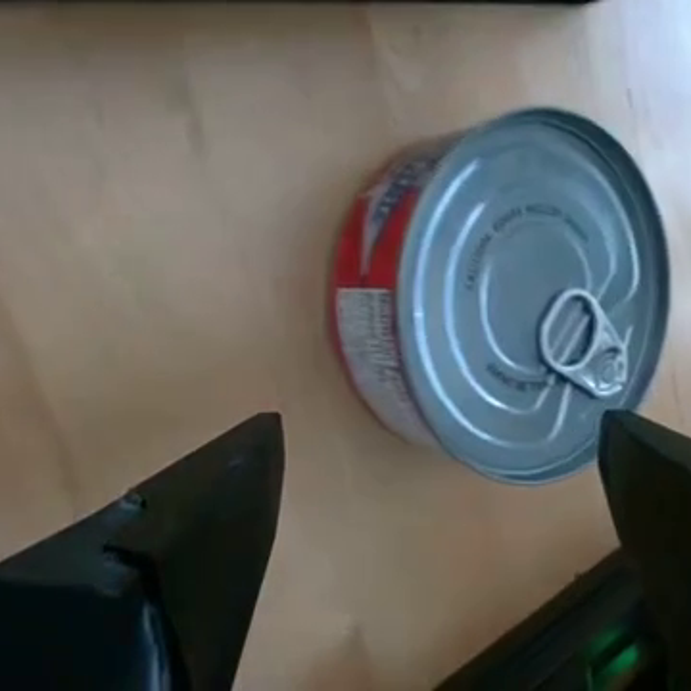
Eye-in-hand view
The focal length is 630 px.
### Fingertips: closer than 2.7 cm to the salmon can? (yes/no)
no

